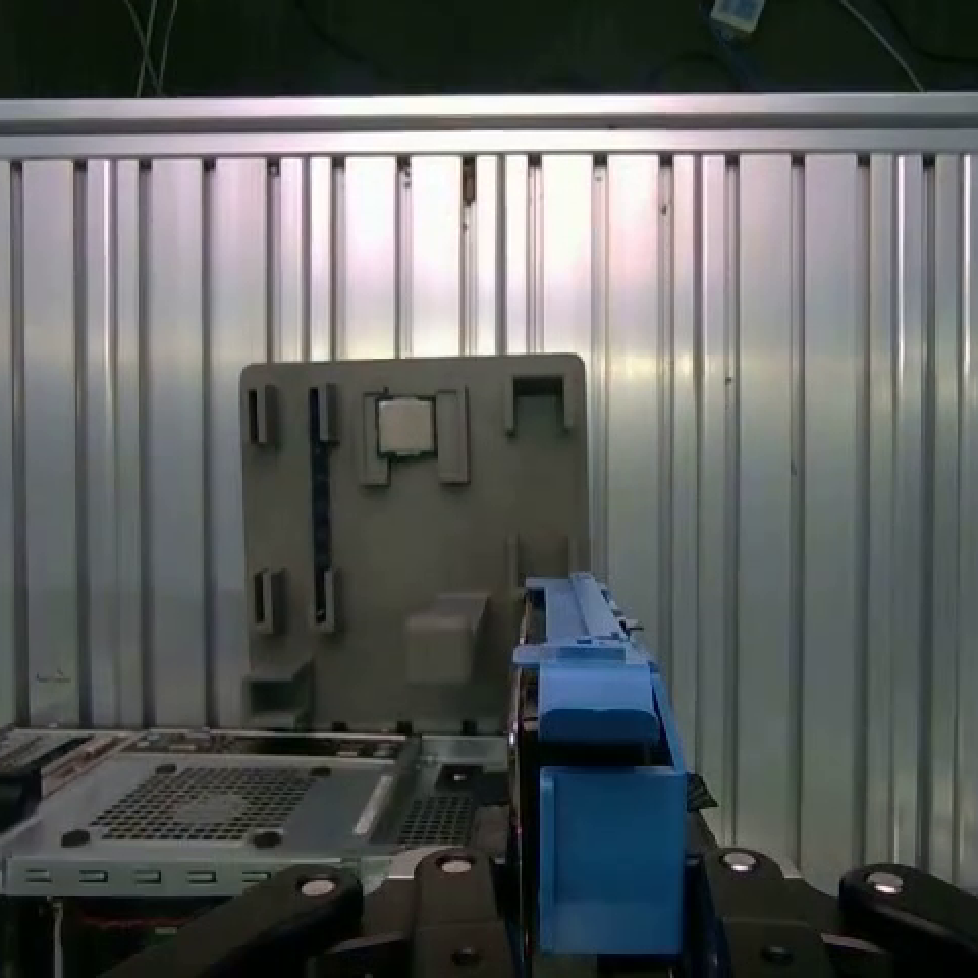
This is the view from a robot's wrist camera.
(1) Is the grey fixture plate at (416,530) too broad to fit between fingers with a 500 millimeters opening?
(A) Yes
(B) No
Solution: B
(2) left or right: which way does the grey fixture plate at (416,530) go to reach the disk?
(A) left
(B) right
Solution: B
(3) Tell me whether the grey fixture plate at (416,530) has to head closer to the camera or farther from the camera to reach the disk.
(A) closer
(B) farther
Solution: A
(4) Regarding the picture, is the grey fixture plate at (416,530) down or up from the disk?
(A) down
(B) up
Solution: B
